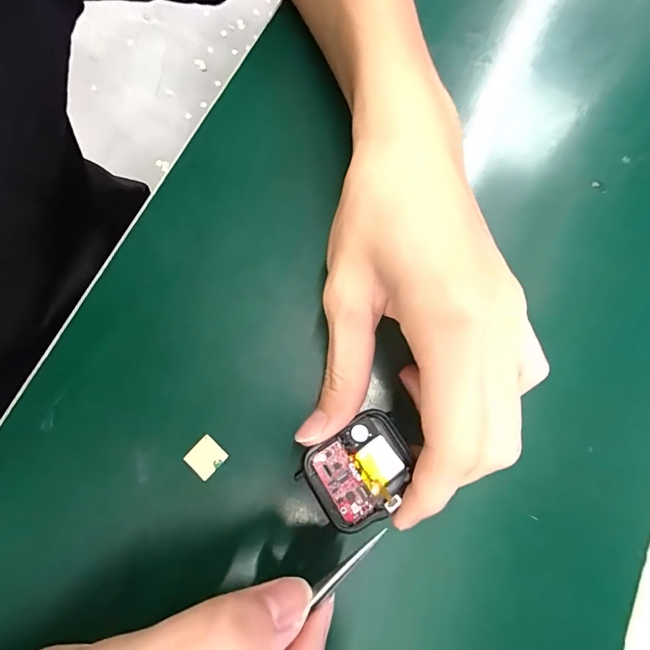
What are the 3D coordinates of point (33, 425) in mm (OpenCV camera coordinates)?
(-142, 49, 196)

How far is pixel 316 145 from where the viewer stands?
0.756 ft

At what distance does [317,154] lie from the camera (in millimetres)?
230

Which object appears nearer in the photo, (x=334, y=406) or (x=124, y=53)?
(x=334, y=406)

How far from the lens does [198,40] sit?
1.211 meters

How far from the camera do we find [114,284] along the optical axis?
0.211 meters

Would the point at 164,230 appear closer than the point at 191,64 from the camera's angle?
Yes

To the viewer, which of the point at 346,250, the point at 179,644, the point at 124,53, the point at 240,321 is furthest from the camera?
the point at 124,53

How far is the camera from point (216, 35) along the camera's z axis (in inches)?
48.24

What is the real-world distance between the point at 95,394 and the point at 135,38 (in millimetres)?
1387

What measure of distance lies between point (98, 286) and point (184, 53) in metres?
1.302

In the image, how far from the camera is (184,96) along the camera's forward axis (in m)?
1.172

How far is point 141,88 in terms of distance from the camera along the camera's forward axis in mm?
1120

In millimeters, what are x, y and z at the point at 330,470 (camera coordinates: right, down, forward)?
(3, 60, 163)

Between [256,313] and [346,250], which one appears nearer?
[346,250]

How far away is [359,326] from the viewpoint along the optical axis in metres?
0.161

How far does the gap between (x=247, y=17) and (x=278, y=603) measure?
1.504m

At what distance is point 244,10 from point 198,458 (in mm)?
1428

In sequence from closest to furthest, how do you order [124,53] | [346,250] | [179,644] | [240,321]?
[179,644]
[346,250]
[240,321]
[124,53]

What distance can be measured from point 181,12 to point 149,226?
1.363 m

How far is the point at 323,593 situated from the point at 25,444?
15.8 cm

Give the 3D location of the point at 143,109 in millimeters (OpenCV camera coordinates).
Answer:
(-510, -606, 1125)

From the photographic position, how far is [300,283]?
0.210m
